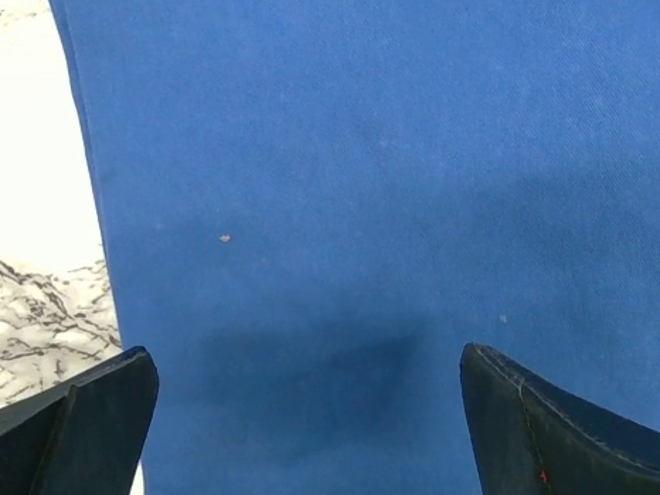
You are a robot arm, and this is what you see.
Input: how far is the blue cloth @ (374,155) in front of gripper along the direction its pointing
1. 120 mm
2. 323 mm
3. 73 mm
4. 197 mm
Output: 3.
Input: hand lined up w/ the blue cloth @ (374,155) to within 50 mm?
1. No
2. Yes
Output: 2.
